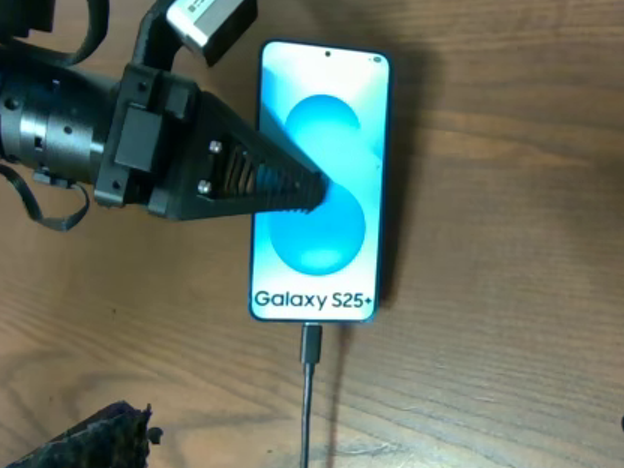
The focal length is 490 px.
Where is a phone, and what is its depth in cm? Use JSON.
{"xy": [324, 83], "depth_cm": 27.9}
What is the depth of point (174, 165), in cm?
23.8
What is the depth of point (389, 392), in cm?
29.8
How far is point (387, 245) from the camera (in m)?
0.318
